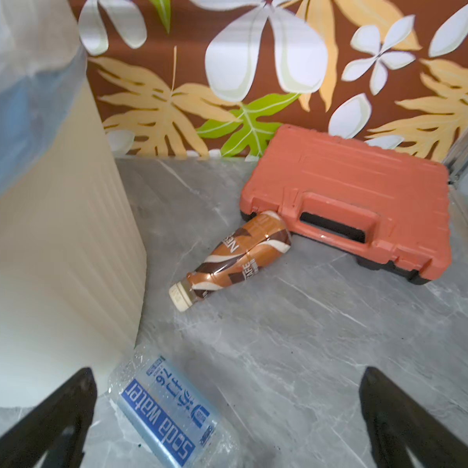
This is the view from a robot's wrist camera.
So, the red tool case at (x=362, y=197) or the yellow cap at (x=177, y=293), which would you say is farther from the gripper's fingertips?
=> red tool case
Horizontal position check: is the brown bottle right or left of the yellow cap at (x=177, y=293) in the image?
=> right
